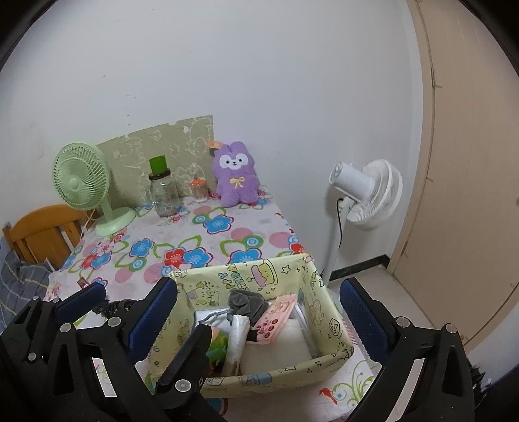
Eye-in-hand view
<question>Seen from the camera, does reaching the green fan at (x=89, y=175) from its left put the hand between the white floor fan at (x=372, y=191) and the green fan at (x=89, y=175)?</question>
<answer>No</answer>
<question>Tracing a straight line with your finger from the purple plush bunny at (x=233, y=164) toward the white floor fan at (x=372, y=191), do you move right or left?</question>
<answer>Right</answer>
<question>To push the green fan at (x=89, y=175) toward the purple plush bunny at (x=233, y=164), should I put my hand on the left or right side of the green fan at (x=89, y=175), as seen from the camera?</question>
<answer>Left</answer>
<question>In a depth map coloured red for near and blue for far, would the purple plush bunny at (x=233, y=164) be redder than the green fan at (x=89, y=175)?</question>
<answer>No</answer>
